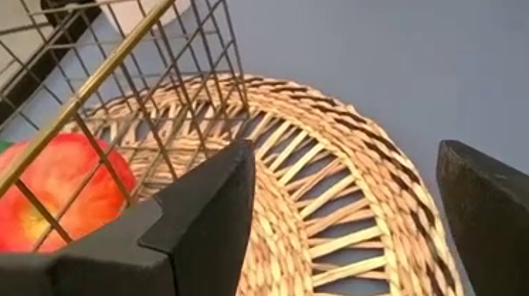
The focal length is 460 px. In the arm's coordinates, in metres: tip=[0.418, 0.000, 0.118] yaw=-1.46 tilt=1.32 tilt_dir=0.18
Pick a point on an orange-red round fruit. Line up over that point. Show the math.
Orange-red round fruit: pixel (12, 225)
Spot straight below the gripper: below the picture
Gap right in the picture ≈ -0.165 m
Gap up in the picture ≈ 0.058 m
Picture right, in the arm's axes = (cos(yaw), sin(yaw)) = (cos(-1.46), sin(-1.46)) = (0.111, -0.994)
Picture up, in the arm's axes = (-sin(yaw), cos(yaw)) = (0.994, 0.111)
Move = gap right · picture right + gap up · picture up = -0.165 · (0.111, -0.994) + 0.058 · (0.994, 0.111) = (0.039, 0.170) m
Goal = tip + move = (0.418, 0.000) + (0.039, 0.170) = (0.457, 0.170) m
Length of the move = √(0.039² + 0.170²) = 0.174 m
Lined up before moving (within 0.02 m)? 0.174 ≥ 0.02, so no
